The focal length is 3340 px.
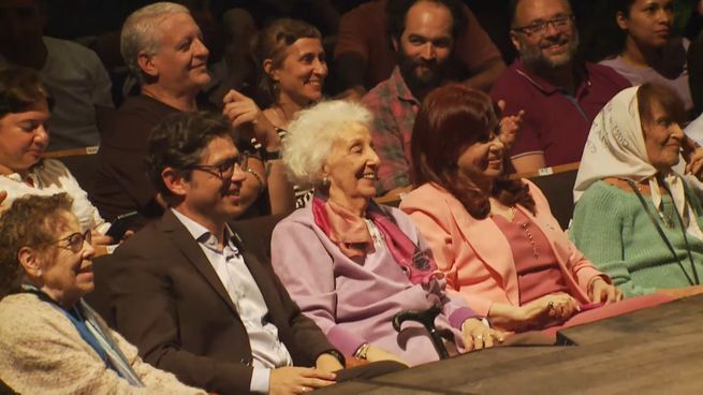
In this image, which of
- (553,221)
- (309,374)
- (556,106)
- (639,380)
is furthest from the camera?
(556,106)

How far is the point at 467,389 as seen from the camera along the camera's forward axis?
711 cm

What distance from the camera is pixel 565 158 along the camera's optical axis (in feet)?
40.8

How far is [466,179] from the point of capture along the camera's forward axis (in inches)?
409

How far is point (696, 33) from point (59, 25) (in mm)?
3492

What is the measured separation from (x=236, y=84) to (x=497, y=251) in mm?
2572

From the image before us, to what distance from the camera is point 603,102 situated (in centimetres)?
1303

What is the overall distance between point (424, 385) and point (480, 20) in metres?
7.63

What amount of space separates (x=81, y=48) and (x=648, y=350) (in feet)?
17.4

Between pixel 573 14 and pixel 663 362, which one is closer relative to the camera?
pixel 663 362

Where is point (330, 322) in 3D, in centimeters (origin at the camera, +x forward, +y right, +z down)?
(935, -6, 35)

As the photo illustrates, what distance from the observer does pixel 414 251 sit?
9.93 metres

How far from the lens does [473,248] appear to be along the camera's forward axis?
403 inches

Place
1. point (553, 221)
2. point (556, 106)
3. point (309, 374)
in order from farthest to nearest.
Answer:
1. point (556, 106)
2. point (553, 221)
3. point (309, 374)

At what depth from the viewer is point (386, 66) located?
13344 millimetres

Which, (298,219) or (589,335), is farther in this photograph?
(298,219)

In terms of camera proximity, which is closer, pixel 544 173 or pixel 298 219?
pixel 298 219

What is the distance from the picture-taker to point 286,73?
38.3ft

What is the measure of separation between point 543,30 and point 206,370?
497 cm

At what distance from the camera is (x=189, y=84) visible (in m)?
11.1

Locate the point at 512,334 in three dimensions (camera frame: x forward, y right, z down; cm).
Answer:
(982, 47, 40)

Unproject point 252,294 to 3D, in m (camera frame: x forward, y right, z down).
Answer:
(9.07, -0.27, 0.26)

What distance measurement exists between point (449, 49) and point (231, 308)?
4071mm
